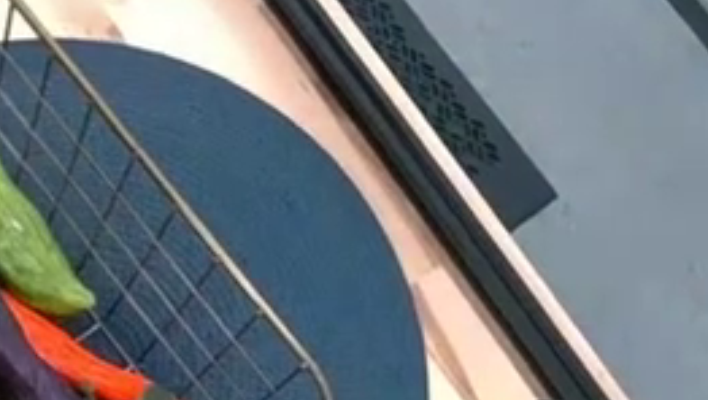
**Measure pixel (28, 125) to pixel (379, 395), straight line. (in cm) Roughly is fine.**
About 25 cm apart.

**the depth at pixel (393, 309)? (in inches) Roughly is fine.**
20 in or so.

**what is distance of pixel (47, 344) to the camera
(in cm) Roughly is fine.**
I'd say 41 cm.

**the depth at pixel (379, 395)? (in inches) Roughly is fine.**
About 19 in.

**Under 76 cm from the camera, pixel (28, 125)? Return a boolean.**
true

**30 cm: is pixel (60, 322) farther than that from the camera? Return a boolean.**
true

